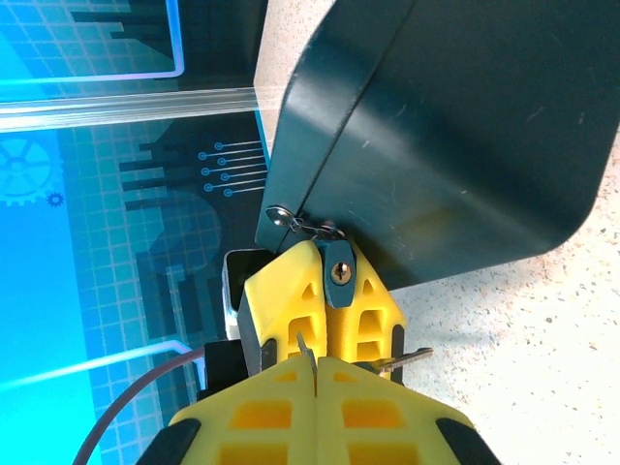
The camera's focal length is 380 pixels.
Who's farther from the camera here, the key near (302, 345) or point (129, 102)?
point (129, 102)
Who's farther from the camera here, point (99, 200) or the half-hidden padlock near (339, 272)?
point (99, 200)
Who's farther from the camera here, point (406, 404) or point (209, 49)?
point (209, 49)
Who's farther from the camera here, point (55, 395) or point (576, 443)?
point (55, 395)
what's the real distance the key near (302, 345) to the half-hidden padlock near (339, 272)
roughly 2.9cm
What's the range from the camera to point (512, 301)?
roughly 22.5cm
